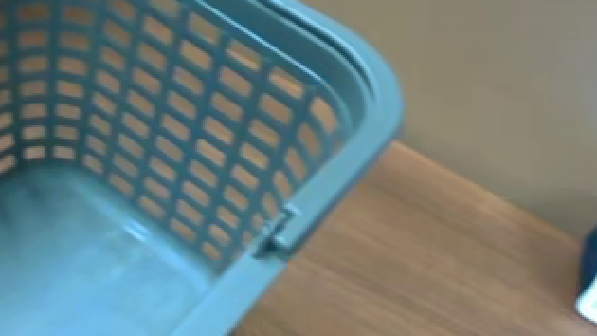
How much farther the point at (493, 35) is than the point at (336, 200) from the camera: 395 mm.
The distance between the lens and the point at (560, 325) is 659 mm.
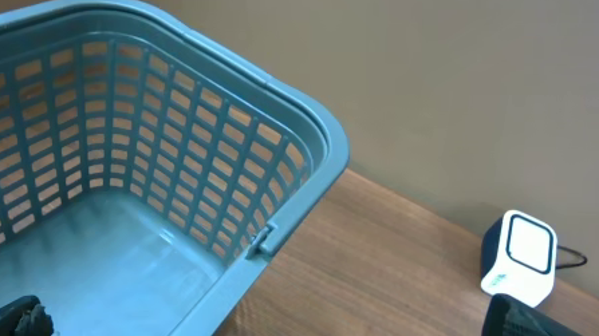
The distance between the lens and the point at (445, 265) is 707 mm.
